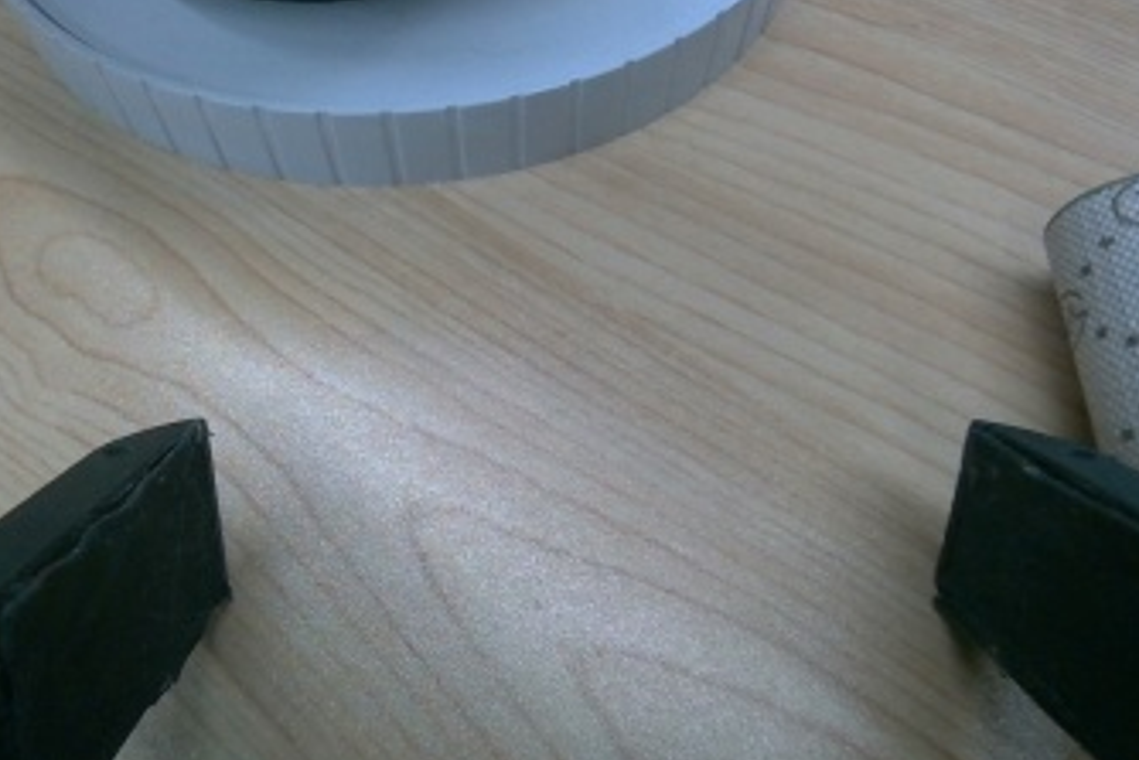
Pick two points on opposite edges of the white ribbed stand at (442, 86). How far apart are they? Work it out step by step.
Real size ~ 11.3 cm
Endpoints: (69, 86), (704, 86)
Size in pixels = 704 - 69 = 635 px
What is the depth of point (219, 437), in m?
0.105
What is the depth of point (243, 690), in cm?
9.0
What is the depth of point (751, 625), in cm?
9.3
